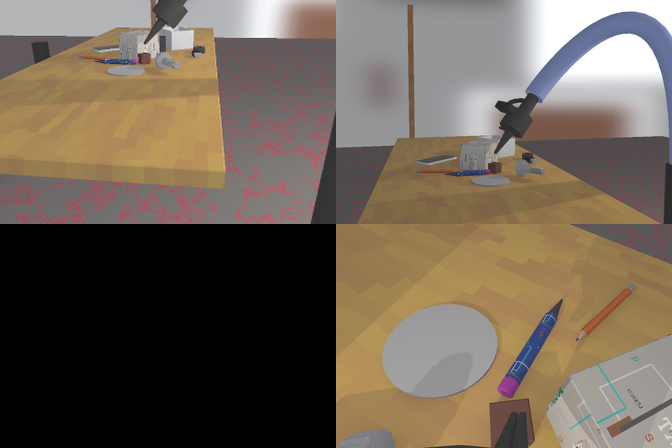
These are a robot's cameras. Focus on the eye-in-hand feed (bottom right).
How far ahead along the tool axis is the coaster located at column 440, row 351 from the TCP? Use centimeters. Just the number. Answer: 7.6
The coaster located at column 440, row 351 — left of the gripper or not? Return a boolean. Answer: True
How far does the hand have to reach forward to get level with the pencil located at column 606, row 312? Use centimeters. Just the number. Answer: 13.0
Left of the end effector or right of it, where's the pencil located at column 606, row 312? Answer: right
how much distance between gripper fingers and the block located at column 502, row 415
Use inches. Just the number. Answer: 1.2
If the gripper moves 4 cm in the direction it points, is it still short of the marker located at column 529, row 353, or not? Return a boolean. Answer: True
